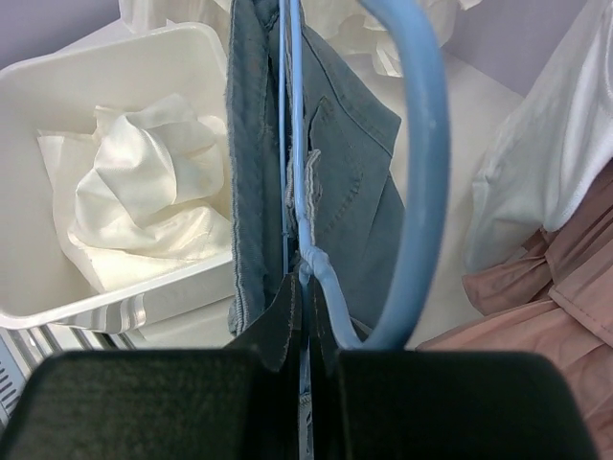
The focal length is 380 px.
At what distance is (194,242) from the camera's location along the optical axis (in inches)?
14.51

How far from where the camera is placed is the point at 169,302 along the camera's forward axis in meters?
0.400

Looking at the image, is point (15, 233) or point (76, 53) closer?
point (15, 233)

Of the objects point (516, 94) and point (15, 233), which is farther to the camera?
point (516, 94)

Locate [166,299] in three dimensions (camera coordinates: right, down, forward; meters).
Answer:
(-0.148, 0.067, 0.384)

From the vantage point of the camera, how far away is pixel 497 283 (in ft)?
1.117

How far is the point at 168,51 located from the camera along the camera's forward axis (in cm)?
49.6

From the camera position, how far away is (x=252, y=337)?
0.280 feet

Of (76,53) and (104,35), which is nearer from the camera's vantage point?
(76,53)

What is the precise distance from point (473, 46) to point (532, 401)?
759 millimetres

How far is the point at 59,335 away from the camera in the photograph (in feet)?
1.551

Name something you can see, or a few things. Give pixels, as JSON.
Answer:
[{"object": "blue hanger", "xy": [426, 144]}]

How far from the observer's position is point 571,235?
28.8 centimetres

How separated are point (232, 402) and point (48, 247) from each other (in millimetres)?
480

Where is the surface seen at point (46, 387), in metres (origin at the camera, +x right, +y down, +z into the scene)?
(-0.023, 0.013, 0.032)

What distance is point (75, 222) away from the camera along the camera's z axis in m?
0.354

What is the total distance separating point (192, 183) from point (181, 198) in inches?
0.72

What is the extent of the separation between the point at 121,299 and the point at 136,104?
0.336 m
